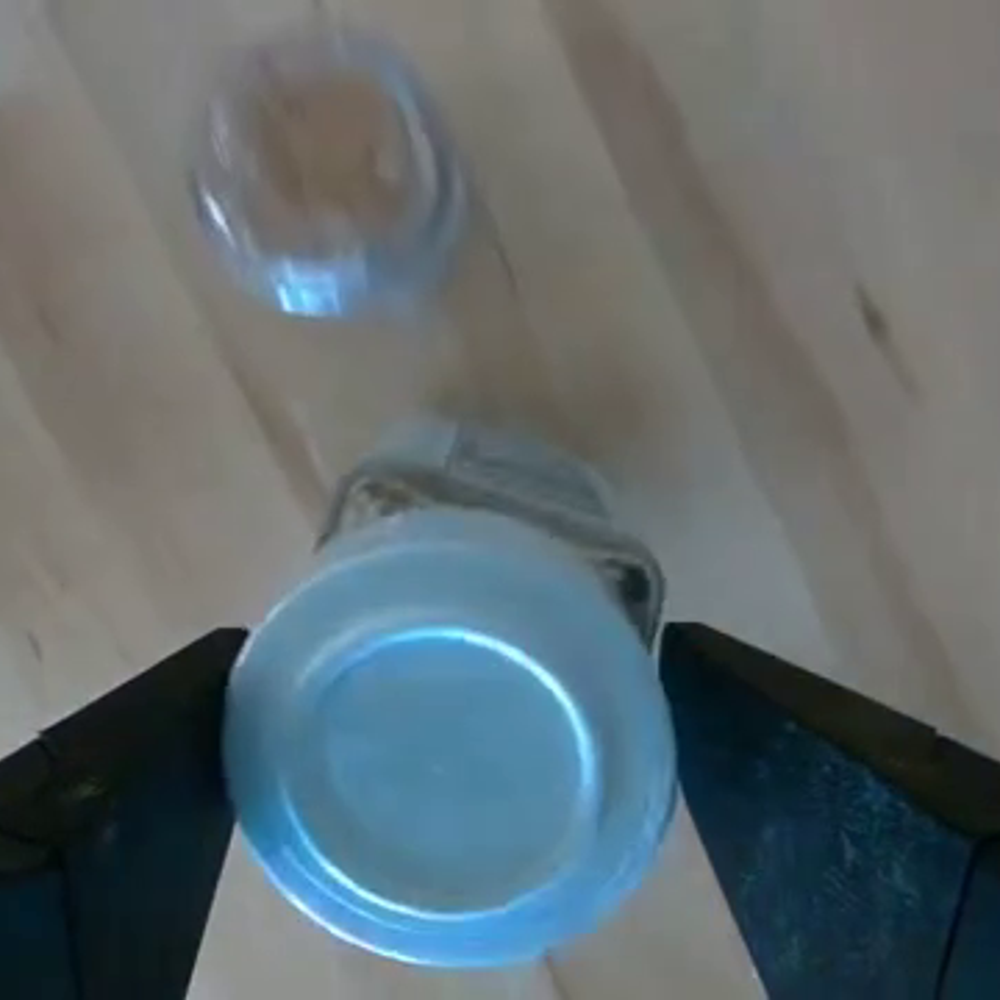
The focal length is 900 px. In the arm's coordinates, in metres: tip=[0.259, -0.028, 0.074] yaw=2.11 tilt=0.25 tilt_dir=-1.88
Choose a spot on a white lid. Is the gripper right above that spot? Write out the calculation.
White lid: pixel (451, 751)
Going straight down, the gripper lands at: (464, 663)
Offset right in the picture ≈ 0.001 m
Offset up in the picture ≈ 0.000 m
Picture right, in the arm's axes = (cos(yaw), sin(yaw)) = (cos(2.11), sin(2.11)) = (-0.513, 0.858)
Picture up, in the arm's axes = (-sin(yaw), cos(yaw)) = (-0.858, -0.513)
Move = offset right * picture right + offset up * picture up = 0.001 * (-0.513, 0.858) + 0.000 * (-0.858, -0.513) = (-0.001, 0.001) m
Target = tip + move = (0.259, -0.028) + (-0.001, 0.001) = (0.258, -0.027) m
Distance to move = sqrt((-0.001)^2 + 0.001^2) = 0.001 m
Lined up (within 0.02 m)? 0.001 < 0.02, so yes
